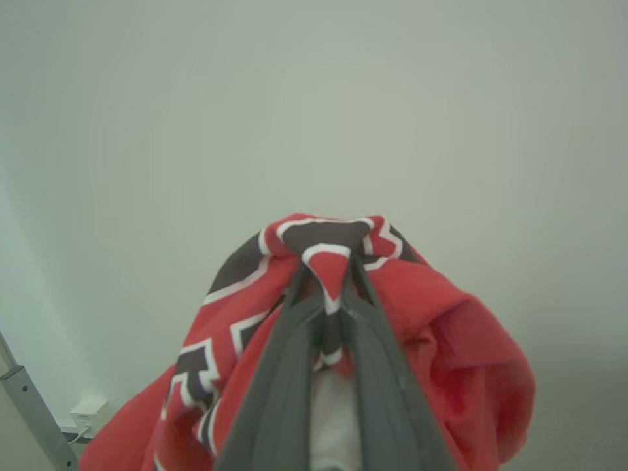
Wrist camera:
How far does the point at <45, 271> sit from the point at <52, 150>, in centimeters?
That's roughly 28.0cm.

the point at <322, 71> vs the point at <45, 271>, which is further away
That's the point at <45, 271>.

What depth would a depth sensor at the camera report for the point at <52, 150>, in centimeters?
I'd estimate 65.5cm.

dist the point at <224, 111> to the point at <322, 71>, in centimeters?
Looks like 18.5cm.

